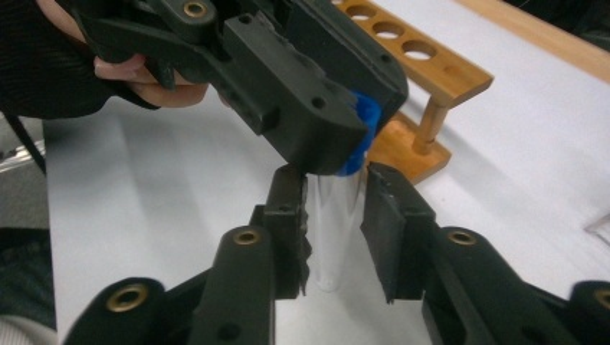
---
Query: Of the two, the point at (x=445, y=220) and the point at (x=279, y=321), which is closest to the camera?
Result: The point at (x=279, y=321)
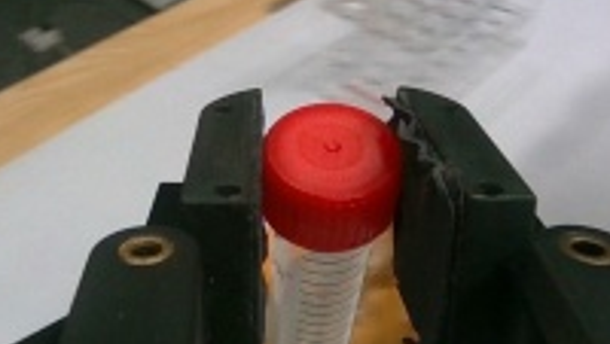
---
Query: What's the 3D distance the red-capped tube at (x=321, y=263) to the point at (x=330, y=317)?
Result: 21 mm
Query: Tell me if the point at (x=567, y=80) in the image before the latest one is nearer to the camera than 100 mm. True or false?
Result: False
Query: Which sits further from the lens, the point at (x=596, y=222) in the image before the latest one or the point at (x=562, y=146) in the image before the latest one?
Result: The point at (x=562, y=146) in the image before the latest one
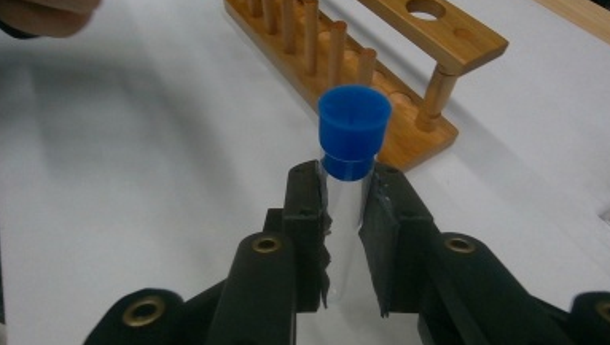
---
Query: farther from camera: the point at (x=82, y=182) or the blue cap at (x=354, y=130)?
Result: The point at (x=82, y=182)
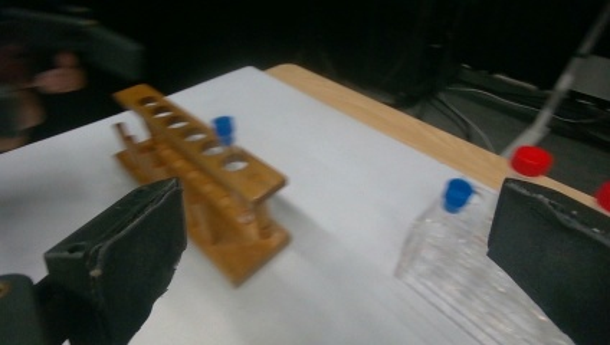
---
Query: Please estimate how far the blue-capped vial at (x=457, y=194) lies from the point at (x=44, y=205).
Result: 407 mm
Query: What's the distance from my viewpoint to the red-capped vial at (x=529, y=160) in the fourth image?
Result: 196 mm
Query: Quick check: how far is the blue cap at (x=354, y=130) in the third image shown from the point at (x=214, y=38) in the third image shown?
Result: 291 mm
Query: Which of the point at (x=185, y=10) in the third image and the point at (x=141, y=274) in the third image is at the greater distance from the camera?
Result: The point at (x=185, y=10) in the third image
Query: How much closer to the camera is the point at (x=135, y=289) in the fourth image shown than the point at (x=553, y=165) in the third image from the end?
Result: 353 mm
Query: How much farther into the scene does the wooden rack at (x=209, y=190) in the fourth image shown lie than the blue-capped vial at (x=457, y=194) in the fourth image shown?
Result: 144 mm
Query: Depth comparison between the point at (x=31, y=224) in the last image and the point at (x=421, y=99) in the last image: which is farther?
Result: The point at (x=421, y=99) in the last image
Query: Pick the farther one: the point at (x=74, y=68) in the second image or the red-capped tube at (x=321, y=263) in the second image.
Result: The point at (x=74, y=68) in the second image
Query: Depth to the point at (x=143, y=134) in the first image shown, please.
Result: 278 mm
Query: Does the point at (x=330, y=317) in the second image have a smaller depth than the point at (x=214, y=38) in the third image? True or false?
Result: True
